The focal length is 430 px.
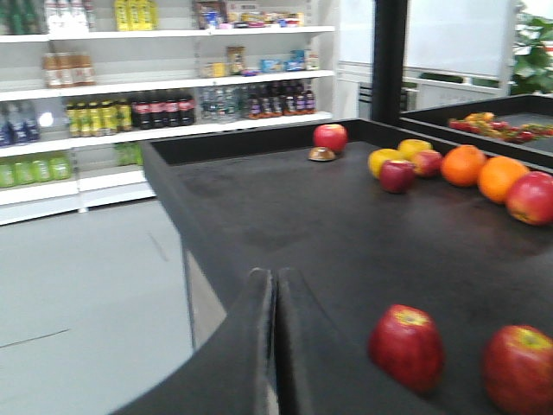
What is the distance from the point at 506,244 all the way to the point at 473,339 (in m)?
0.286

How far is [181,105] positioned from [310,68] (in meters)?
1.000

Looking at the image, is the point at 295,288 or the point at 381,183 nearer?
the point at 295,288

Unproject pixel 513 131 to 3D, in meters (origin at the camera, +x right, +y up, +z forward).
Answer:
(0.760, 0.197, 1.357)

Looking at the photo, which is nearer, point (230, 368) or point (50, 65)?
point (230, 368)

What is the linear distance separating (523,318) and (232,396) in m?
0.597

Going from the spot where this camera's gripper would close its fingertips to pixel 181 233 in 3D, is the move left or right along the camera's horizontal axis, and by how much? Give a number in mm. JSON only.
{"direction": "left", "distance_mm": 174}

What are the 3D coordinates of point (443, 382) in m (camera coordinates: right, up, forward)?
(0.180, -0.198, 0.453)

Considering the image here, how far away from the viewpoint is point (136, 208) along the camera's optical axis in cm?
266.0

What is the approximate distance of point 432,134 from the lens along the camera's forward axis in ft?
4.166

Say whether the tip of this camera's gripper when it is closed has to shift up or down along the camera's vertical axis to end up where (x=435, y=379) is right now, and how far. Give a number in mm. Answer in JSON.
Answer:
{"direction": "down", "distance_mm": 149}

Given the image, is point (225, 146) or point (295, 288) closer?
point (295, 288)

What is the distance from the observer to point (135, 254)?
83.07 inches

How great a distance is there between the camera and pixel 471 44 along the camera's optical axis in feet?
5.845

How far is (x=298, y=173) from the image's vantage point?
43.29 inches

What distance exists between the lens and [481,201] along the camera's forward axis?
35.79 inches

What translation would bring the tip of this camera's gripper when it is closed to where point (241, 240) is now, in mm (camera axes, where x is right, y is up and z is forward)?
(-55, -52, 633)

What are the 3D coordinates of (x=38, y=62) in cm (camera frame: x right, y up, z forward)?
(-141.7, 79.9, 262.6)

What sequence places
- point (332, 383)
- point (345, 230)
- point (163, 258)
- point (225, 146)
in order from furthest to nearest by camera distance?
point (163, 258), point (225, 146), point (345, 230), point (332, 383)

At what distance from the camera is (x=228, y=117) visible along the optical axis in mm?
2954

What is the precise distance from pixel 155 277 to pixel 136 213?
2.593 ft

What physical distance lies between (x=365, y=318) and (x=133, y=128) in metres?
2.557

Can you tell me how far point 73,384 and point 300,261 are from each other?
1049mm

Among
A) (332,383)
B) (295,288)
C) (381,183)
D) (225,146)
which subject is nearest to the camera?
(332,383)

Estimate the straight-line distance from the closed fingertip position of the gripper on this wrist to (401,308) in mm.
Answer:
363

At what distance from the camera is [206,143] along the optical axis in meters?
1.204

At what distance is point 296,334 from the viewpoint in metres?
0.083
